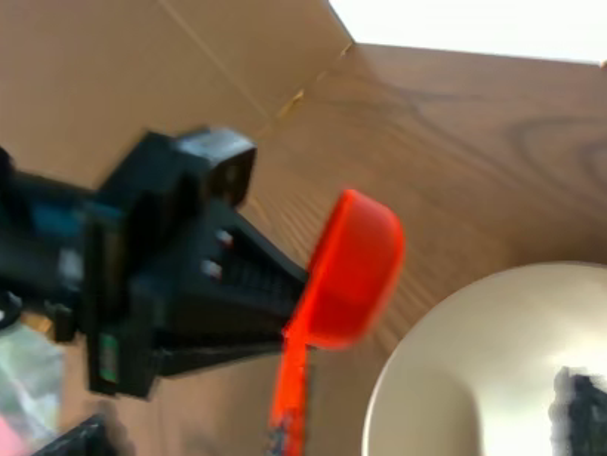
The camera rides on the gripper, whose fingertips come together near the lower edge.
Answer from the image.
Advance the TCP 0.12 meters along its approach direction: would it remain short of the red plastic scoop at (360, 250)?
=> No
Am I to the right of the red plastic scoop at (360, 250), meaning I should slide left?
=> No
